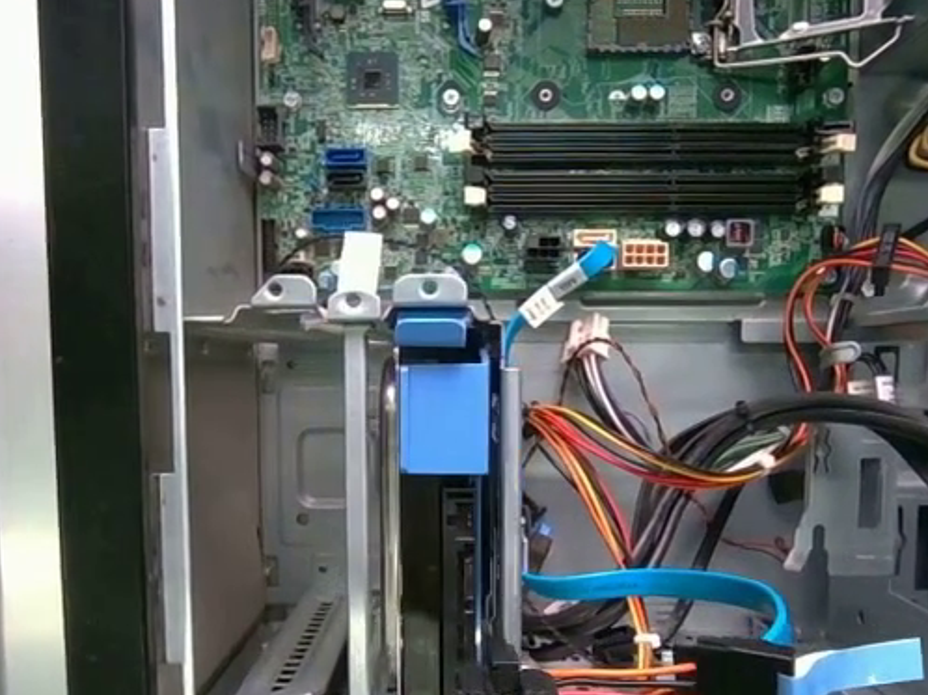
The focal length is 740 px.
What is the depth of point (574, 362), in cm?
31.4
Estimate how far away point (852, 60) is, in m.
0.295
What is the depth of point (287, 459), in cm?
33.3
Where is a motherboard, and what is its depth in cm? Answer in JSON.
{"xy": [494, 118], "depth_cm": 30.5}
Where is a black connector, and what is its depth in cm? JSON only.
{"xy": [738, 671], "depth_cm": 13.0}
